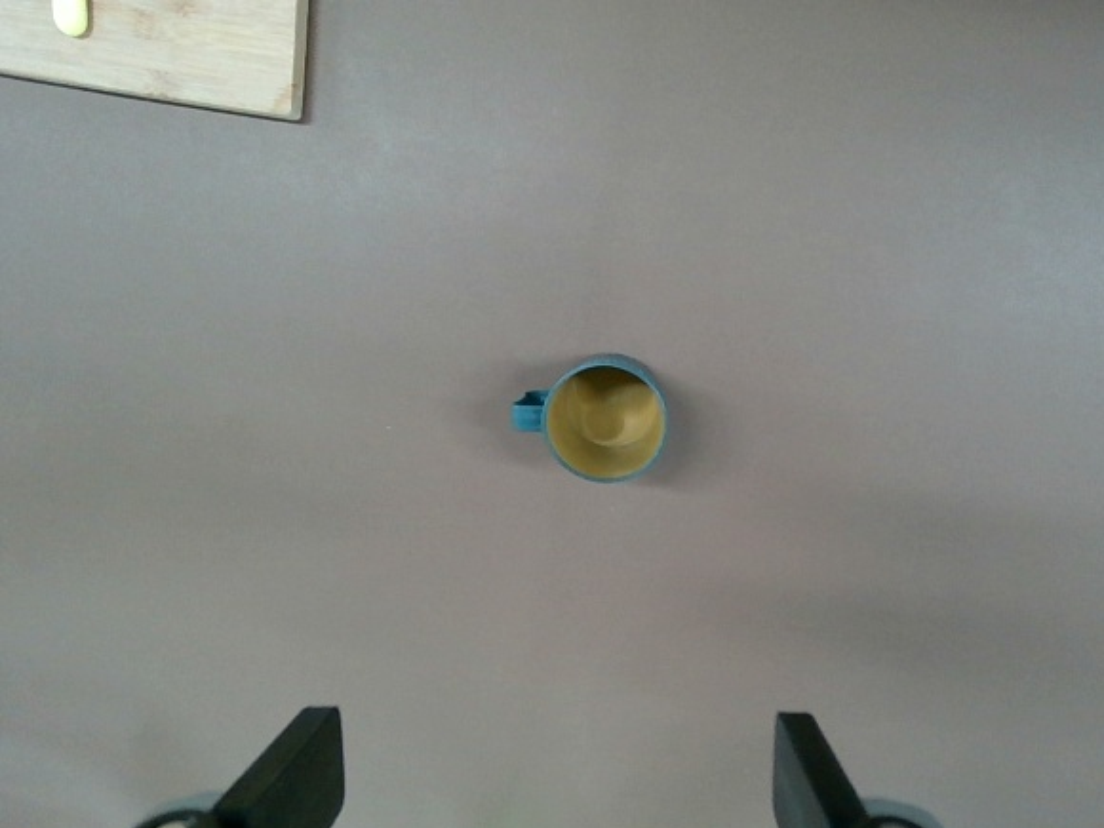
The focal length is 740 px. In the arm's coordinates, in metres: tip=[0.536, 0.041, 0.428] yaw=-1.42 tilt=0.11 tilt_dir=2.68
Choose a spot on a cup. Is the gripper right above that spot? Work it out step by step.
Cup: at (604, 421)
Spot straight below the gripper: (629, 424)
Offset right in the image ≈ -0.020 m
Offset up in the image ≈ 0.002 m
Image right, in the arm's axes = (cos(yaw), sin(yaw)) = (cos(-1.42), sin(-1.42)) = (0.150, -0.989)
Image up, in the arm's axes = (-sin(yaw), cos(yaw)) = (0.989, 0.150)
Move = offset right × image right + offset up × image up = -0.020 × (0.150, -0.989) + 0.002 × (0.989, 0.150) = (-0.001, 0.020) m
Goal = tip + move = (0.536, 0.041) + (-0.001, 0.020) = (0.535, 0.061) m
Distance to move = √((-0.001)² + 0.020²) = 0.02002 m
Lined up (within 0.02 m)? 0.02002 ≥ 0.02, so no
